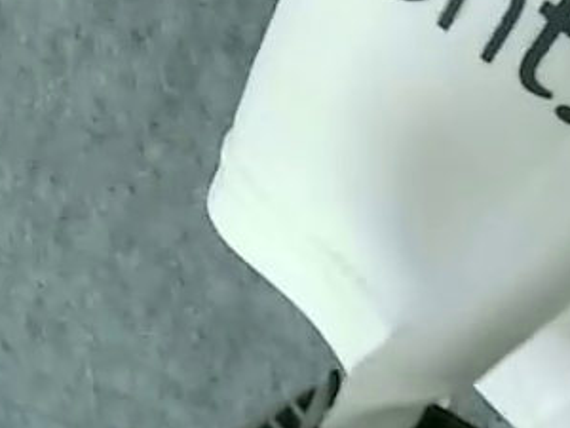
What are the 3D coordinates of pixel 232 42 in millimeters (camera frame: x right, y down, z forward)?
(-12, -40, 208)

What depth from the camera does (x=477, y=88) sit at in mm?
151

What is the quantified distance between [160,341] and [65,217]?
0.051 m

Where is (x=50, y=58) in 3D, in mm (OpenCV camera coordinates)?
(-66, -44, 261)

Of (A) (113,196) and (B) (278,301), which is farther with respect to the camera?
(A) (113,196)

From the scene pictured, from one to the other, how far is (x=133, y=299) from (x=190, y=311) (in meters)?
0.024

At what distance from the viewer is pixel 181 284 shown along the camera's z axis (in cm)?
23.1

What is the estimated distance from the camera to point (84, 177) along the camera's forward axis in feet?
0.841

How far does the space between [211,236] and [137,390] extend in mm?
58

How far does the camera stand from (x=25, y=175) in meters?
0.277

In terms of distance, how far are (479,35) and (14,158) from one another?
0.579 ft

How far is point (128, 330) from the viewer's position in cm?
25.0

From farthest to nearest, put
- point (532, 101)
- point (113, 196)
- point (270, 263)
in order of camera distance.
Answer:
point (113, 196), point (270, 263), point (532, 101)

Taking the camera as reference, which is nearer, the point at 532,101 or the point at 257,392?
the point at 532,101

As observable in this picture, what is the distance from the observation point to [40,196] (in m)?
0.273

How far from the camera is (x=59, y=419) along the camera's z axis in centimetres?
28.1

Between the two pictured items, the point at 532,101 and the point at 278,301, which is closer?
the point at 532,101

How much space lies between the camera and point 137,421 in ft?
0.825

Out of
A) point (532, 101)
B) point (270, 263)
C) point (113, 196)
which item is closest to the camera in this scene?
point (532, 101)

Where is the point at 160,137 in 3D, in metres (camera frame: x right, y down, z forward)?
(-0.032, -0.019, 0.231)

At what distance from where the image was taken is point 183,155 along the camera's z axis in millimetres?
225

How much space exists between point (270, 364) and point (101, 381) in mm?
73

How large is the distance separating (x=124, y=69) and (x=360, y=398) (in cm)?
14.2
